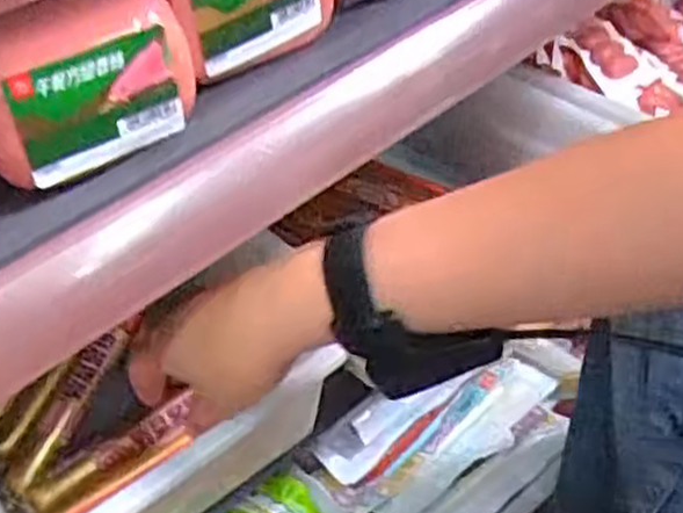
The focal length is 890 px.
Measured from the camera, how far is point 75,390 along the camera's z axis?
56.8 centimetres

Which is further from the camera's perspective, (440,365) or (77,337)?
(440,365)

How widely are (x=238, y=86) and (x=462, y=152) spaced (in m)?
0.284

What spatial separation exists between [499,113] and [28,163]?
1.270ft

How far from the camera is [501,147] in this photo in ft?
2.276

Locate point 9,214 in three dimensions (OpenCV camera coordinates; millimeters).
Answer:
(-147, -19, 389)

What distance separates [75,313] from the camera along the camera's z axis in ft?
1.273

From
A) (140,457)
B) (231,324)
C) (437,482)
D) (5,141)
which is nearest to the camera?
(5,141)

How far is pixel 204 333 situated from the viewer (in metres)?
0.448

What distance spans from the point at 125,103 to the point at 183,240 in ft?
0.227

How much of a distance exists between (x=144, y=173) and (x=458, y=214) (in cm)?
14.7

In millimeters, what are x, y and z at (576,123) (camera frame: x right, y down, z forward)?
(174, -98, 669)

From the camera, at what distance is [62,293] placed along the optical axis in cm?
38.6

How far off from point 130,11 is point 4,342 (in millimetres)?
155

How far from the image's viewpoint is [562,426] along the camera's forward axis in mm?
742

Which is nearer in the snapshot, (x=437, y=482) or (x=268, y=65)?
(x=268, y=65)

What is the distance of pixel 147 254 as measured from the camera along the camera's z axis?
408 mm

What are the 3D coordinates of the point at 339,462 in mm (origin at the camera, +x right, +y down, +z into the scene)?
(-2, 163, 704)

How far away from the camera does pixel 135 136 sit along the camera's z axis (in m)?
0.405

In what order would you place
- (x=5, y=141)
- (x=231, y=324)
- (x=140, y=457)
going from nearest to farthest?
(x=5, y=141), (x=231, y=324), (x=140, y=457)

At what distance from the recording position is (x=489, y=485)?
692mm

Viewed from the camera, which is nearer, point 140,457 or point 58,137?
point 58,137

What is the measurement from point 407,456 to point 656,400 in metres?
0.272
